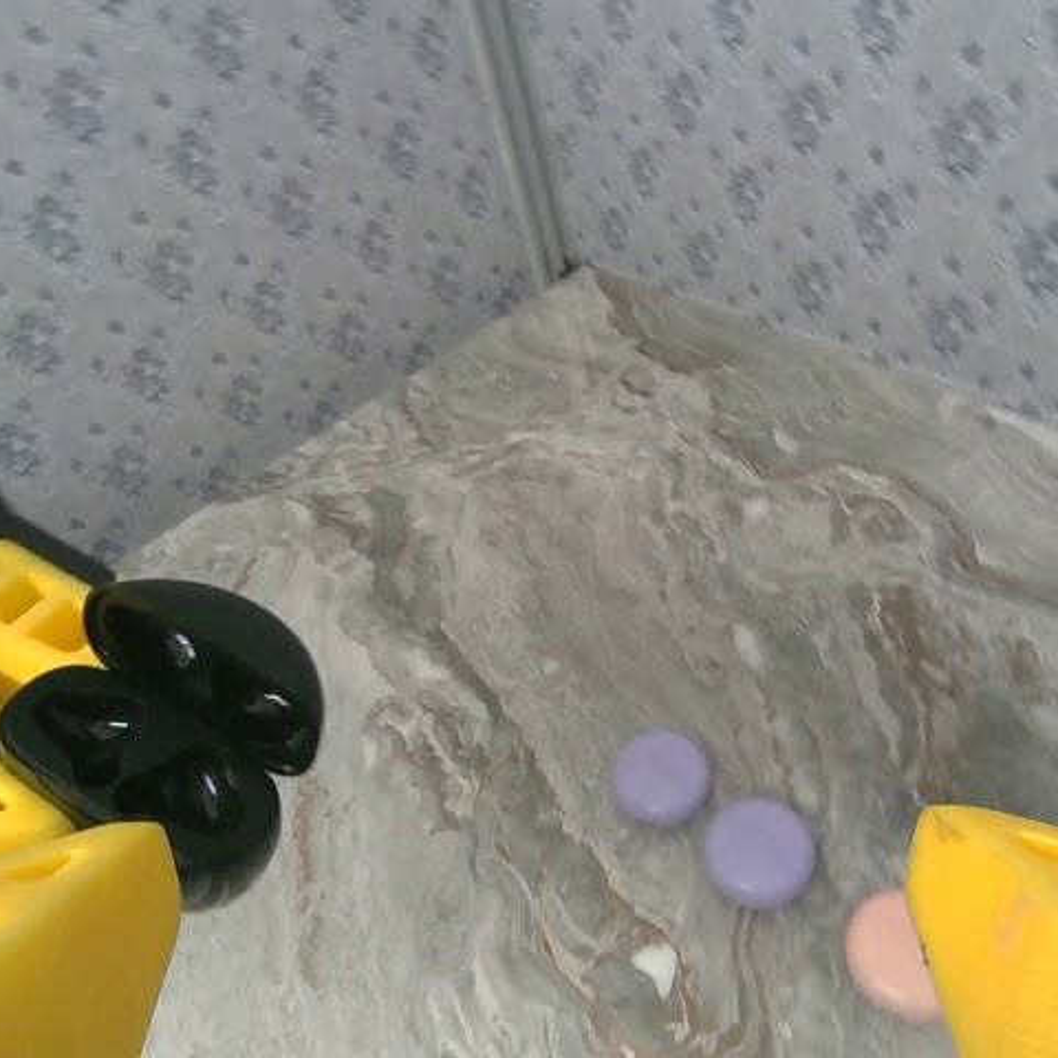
camera to the lid at x=199, y=644 distance pls
Round it. Answer: 5 inches
How wide is the lilac disc at x=664, y=765, so I know how far to open the claw? Round it. Answer: 2 inches
Is the lid at x=199, y=644's width under 0.4 inches? Answer: No
